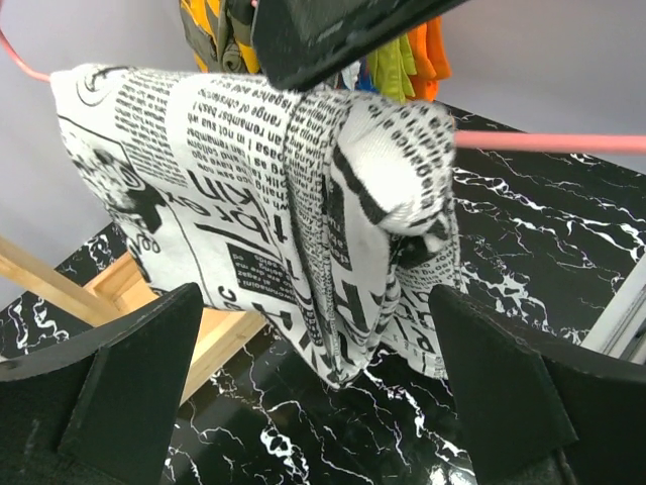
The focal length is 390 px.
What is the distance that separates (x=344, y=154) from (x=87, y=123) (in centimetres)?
14.9

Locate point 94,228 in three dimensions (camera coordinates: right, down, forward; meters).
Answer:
(-0.422, -0.032, 0.717)

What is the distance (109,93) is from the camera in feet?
0.594

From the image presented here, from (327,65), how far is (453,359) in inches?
3.99

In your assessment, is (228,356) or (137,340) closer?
(137,340)

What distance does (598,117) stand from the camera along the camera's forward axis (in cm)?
54.3

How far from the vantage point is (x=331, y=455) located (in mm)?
424

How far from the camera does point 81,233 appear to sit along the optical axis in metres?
0.704

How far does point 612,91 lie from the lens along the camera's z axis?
50.8cm

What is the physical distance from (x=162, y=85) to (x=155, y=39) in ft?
1.867

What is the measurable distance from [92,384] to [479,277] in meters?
0.481

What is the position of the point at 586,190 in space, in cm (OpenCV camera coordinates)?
(35.4, -7.5, 52.5)

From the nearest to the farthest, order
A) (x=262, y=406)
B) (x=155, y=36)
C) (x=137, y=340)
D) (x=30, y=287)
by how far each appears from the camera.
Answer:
(x=137, y=340) → (x=30, y=287) → (x=262, y=406) → (x=155, y=36)

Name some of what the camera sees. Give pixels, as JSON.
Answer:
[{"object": "hanging cloth", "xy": [252, 192]}]

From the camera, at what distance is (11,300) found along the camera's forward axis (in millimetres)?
675

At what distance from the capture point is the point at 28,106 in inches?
21.81

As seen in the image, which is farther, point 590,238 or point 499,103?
point 499,103

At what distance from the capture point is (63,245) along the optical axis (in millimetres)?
690
